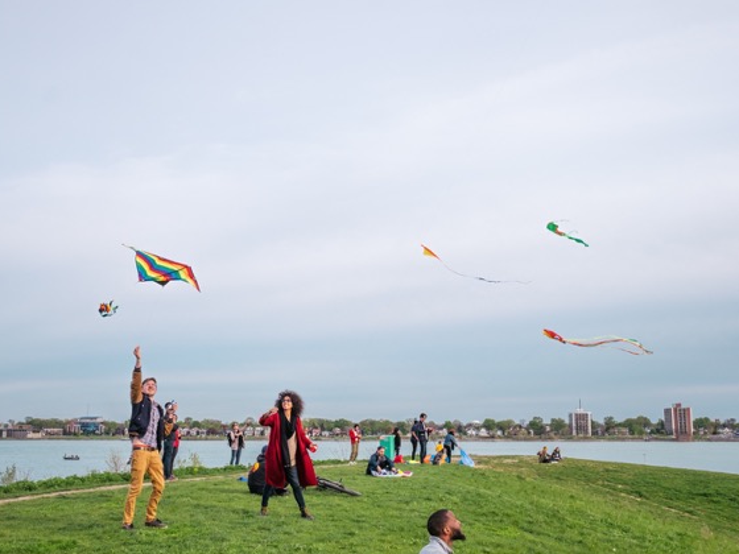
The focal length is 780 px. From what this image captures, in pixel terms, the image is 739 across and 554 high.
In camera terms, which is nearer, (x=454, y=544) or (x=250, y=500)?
(x=454, y=544)

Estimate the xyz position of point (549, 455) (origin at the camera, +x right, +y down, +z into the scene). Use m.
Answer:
(9.33, 9.27, 39.95)

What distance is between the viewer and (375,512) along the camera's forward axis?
57.0ft

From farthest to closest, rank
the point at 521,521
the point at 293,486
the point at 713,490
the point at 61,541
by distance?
the point at 713,490
the point at 521,521
the point at 293,486
the point at 61,541

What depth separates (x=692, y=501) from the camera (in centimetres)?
3062

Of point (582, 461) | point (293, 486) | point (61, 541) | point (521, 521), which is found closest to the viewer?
point (61, 541)

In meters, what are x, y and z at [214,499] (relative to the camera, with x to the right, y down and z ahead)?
(-3.53, 5.07, 17.76)

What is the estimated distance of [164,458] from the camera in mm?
25328

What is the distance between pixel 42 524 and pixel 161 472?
2.97 metres

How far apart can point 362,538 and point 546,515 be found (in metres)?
7.93

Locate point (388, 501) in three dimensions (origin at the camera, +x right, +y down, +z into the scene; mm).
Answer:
(473, 5536, 19066)

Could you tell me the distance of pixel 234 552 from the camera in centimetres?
1256

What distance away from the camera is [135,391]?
13.6m

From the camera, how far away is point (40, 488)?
73.8 ft

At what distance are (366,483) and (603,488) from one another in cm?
1394

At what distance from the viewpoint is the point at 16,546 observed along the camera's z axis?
41.1ft

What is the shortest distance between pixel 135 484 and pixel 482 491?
12325 mm

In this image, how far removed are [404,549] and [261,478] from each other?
17.7ft

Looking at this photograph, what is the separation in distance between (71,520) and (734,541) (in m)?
19.4

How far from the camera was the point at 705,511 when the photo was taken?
2919 centimetres

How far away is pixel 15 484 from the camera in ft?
75.4

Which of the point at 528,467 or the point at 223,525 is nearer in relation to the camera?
the point at 223,525

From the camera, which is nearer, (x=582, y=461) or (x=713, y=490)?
(x=713, y=490)
